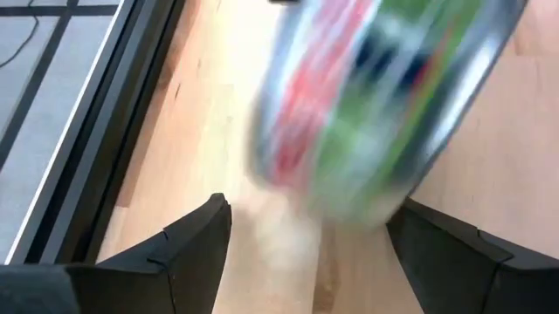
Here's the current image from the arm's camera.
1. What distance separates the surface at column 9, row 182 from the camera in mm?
Somewhere near 1184mm.
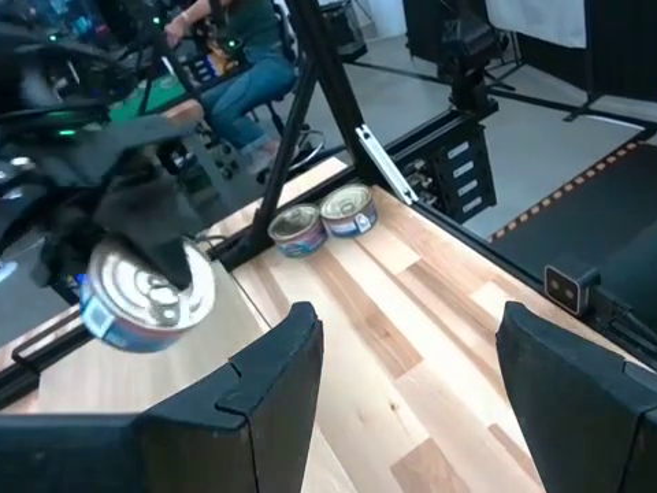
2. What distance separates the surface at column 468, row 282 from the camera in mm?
Somewhere near 513mm.
